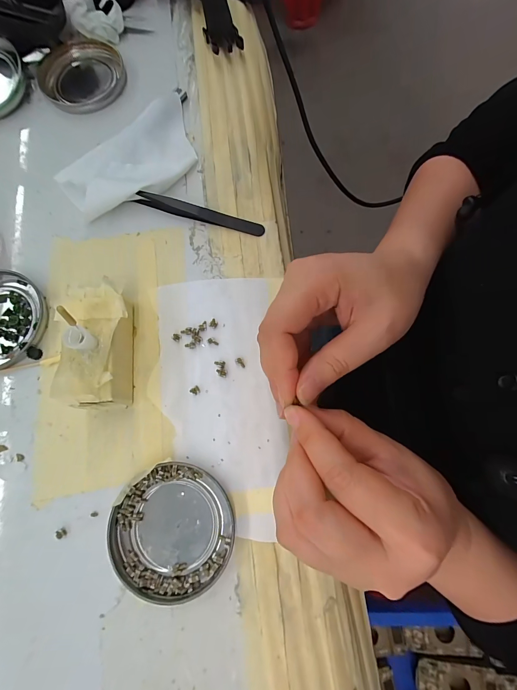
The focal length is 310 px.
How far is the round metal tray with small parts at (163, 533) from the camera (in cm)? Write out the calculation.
Edges: (171, 461), (171, 605)
True span ≈ 9.4 cm
Span in the image = 605 - 461 = 144 px
Distance = focal length * true span / span in the image = 310 * 9.4 / 144 = 20.2 cm
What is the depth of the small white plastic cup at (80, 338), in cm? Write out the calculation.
Edges: (62, 340), (97, 340)
True span ≈ 2.2 cm
Span in the image = 97 - 62 = 35 px
Distance = focal length * true span / span in the image = 310 * 2.2 / 35 = 19.5 cm
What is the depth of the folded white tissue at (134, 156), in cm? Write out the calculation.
Edges: (63, 191), (181, 103)
True span ≈ 12.6 cm
Span in the image = sqrt((181 - 63)^2 + (191 - 103)^2) = 147 px
Distance = focal length * true span / span in the image = 310 * 12.6 / 147 = 26.6 cm
